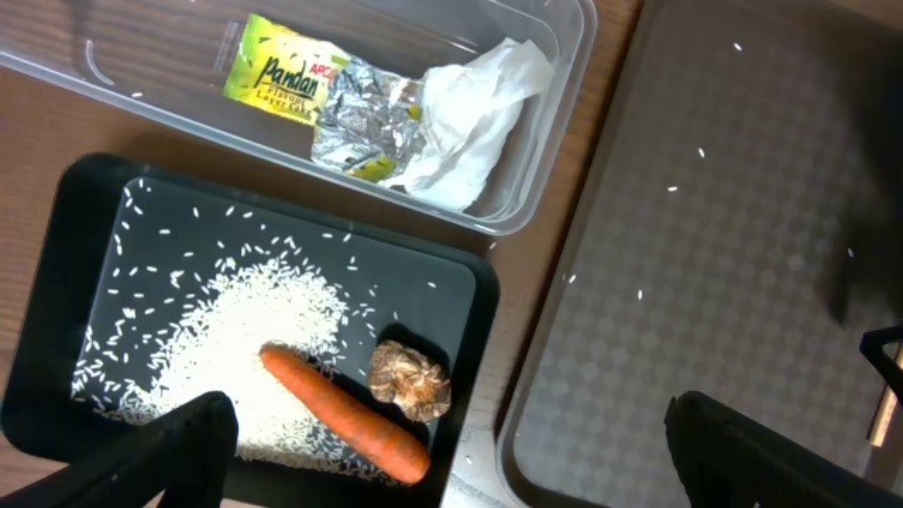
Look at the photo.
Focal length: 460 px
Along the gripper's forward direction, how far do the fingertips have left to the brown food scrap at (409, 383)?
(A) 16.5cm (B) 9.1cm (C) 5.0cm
A
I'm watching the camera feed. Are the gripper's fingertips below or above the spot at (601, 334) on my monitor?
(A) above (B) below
B
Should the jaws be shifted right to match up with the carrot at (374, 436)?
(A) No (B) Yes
A
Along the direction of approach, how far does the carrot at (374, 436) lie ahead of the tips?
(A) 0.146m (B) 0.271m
A
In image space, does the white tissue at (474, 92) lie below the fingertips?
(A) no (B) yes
A
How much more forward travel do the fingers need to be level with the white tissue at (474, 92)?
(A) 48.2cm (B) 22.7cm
B
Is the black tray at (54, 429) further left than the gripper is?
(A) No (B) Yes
B
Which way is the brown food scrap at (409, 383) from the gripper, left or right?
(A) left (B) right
A
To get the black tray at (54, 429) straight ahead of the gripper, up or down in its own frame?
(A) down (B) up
A
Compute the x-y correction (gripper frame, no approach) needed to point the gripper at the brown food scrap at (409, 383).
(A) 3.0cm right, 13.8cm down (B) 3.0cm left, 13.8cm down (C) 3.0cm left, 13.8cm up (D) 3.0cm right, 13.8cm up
B
